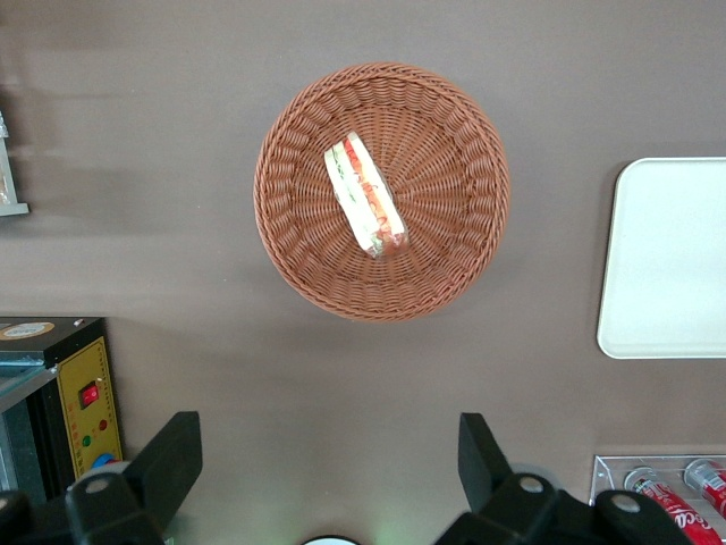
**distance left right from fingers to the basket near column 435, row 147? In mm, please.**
97 mm to the right, roughly.

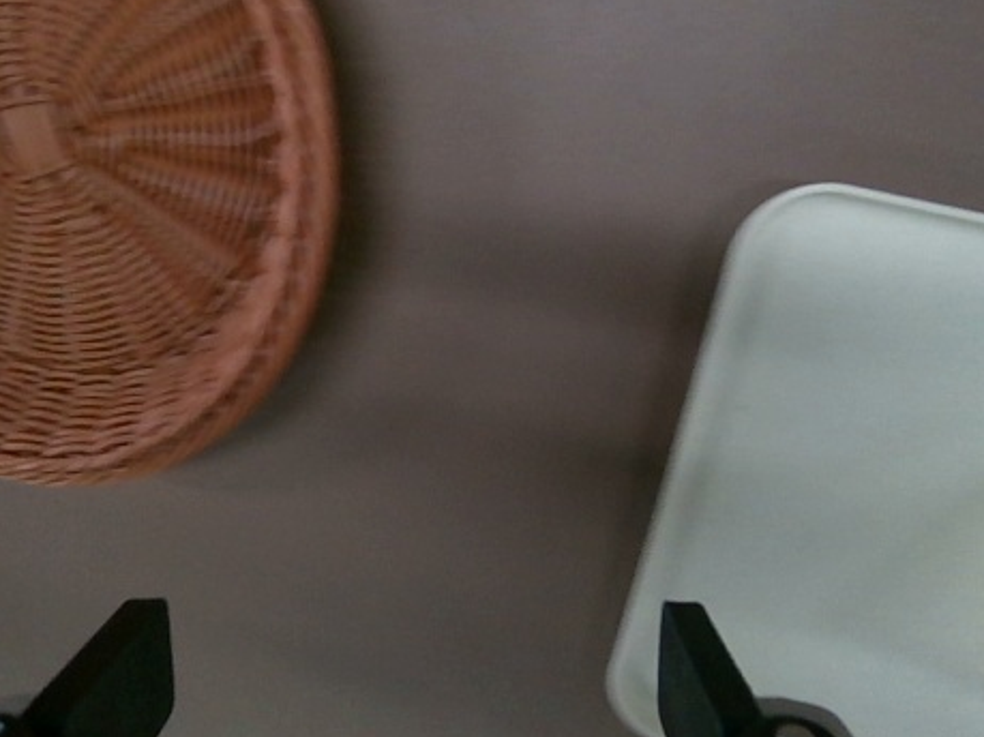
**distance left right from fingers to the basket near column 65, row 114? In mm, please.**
165 mm to the left, roughly.

